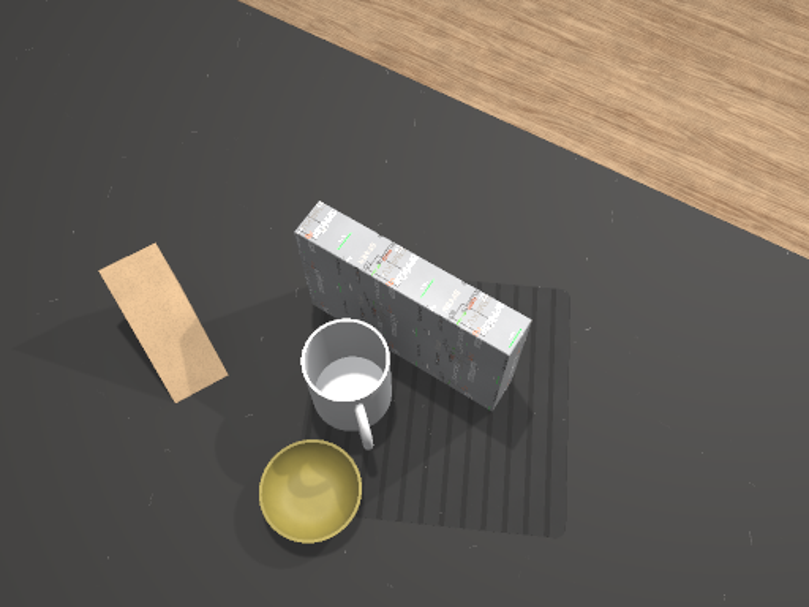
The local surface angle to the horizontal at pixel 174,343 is 39°.
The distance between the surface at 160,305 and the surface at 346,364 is 211 mm.
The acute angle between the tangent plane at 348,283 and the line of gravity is 0°.
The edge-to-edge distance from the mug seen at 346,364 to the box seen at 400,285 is 20 mm.
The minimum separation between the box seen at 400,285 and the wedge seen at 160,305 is 121 mm.
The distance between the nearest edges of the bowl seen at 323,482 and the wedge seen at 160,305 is 120 mm.
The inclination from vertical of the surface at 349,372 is 90°.
